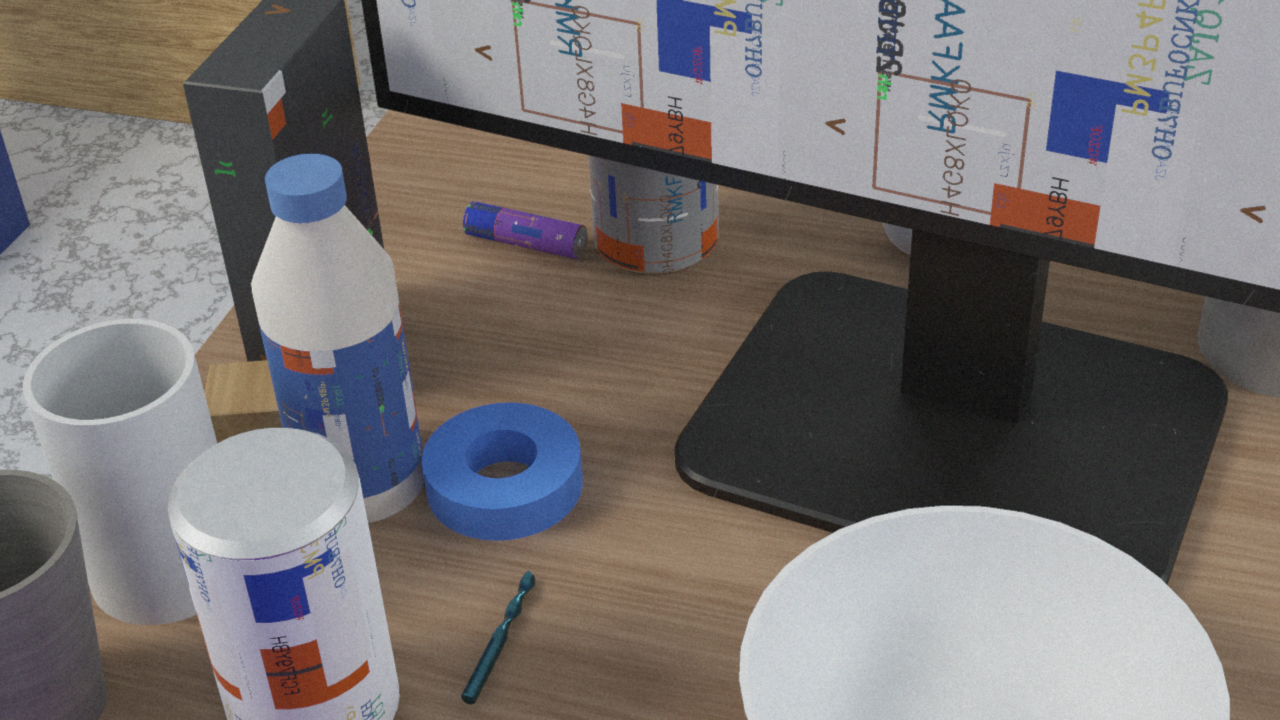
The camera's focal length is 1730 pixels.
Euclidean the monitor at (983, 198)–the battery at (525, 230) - 28cm.
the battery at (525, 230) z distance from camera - 91cm.
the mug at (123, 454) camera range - 66cm.
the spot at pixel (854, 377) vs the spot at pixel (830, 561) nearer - The spot at pixel (830, 561).
